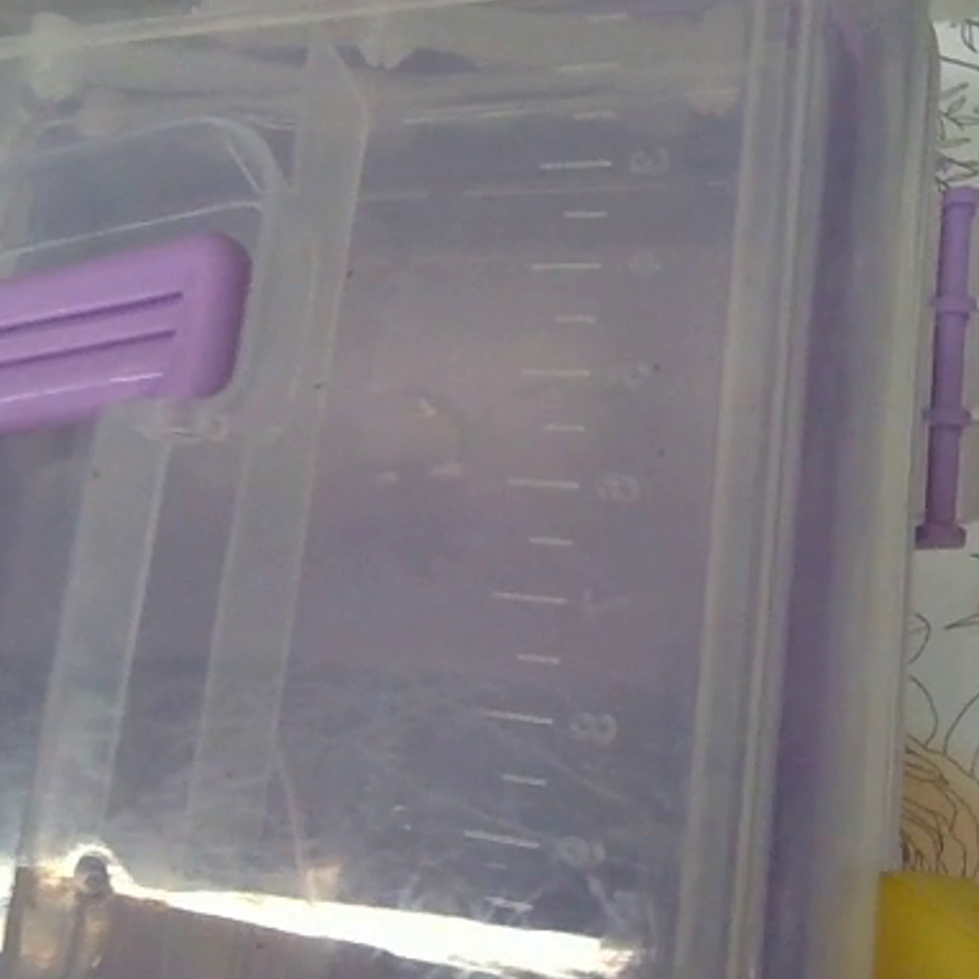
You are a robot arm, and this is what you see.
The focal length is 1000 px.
Pulled directly away from the camera, would the purple latch @ [954, 479] lead the way ahead of the curved purple plastic handle @ [16, 356]?
Yes.
In the OpenGL convention, where the camera looks down the negative z axis, which object has a z value nearer to zero, the curved purple plastic handle @ [16, 356] or the purple latch @ [954, 479]?
The curved purple plastic handle.
To drag the purple latch @ [954, 479] away from the curved purple plastic handle @ [16, 356], should I pull it rightward in the picture?
Yes.
As the wrist camera sees it, which direction, left or right, takes the gripper away from contact with the purple latch @ [954, 479]?
Left.
If something struck the curved purple plastic handle @ [16, 356] on its right as seen in the photo, would the curved purple plastic handle @ [16, 356] move toward the edge or the middle of the frame?
The edge.
